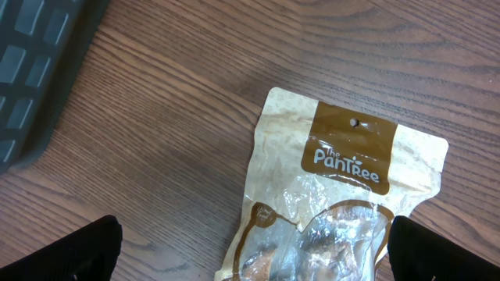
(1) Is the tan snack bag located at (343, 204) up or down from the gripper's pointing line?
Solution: down
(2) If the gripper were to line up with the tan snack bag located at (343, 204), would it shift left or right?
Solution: right
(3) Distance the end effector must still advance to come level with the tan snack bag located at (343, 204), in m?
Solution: approx. 0.085 m
